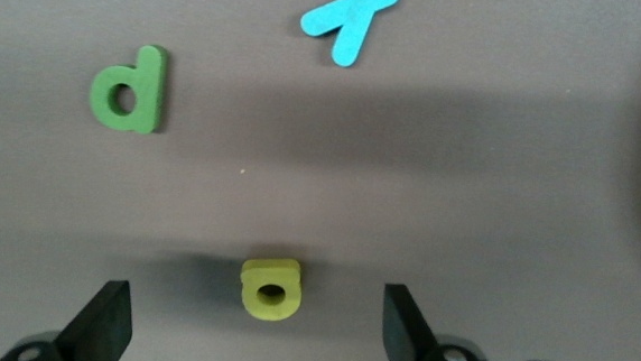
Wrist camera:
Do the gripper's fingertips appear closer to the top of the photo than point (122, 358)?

yes

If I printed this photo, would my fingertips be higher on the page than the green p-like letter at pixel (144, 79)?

no

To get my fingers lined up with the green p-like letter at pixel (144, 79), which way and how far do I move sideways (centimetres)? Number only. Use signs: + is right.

-4.1

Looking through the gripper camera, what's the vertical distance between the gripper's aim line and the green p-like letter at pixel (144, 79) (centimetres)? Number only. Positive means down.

-8.1

